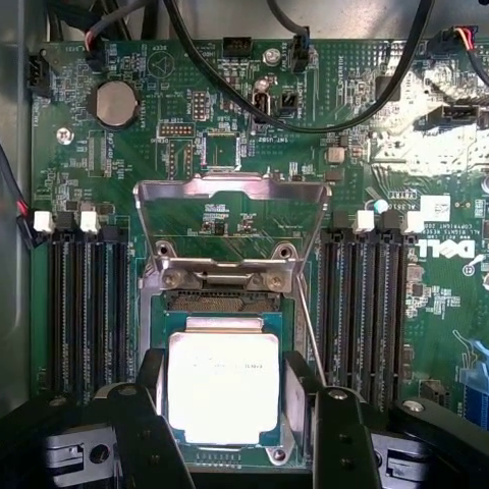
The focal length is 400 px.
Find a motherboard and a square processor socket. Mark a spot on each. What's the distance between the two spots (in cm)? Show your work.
Motherboard: pixel (150, 163), depth ≈ 18.6 cm
Square processor socket: pixel (223, 374), depth ≈ 13.7 cm
Offset in the image plane ≈ 8.8 cm
Depth offset = 18.6 - 13.7 = 4.9 cm
Straight-line distance = sqrt(offset in the image plane^2 + depth offset^2) = sqrt(8.8^2 + 4.9^2) = 10.1 cm
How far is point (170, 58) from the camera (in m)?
0.184
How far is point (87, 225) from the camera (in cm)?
16.9
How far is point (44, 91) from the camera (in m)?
0.183
